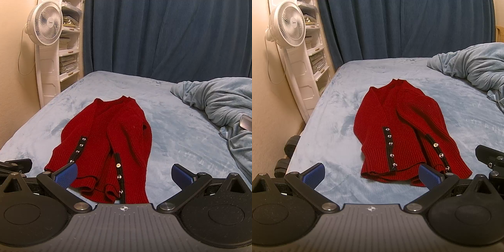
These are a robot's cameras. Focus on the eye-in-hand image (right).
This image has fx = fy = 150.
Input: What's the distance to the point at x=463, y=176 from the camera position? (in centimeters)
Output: It's about 33.0cm away.
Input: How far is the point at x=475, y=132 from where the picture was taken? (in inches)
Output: The depth is 18.9in.
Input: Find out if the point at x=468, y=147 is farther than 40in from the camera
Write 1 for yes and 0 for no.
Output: 0
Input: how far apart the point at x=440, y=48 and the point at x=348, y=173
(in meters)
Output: Around 1.580m, point to point.
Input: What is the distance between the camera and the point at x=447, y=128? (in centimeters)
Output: 51.2cm from the camera.
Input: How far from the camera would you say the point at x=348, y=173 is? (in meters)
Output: 0.377m, roughly.
